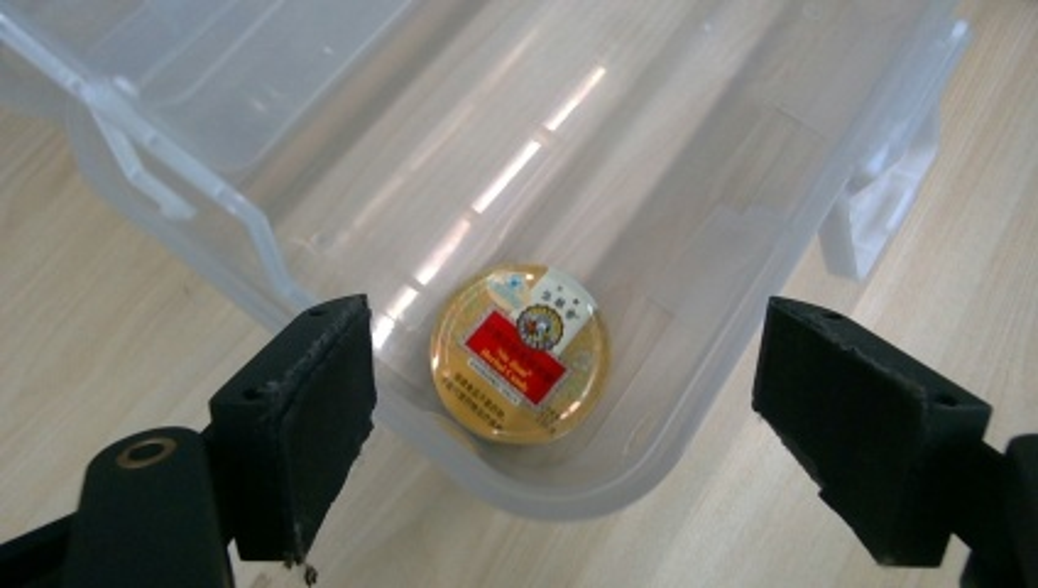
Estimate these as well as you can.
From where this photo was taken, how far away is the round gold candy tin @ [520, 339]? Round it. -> roughly 20 centimetres
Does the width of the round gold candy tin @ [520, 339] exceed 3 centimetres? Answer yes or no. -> yes
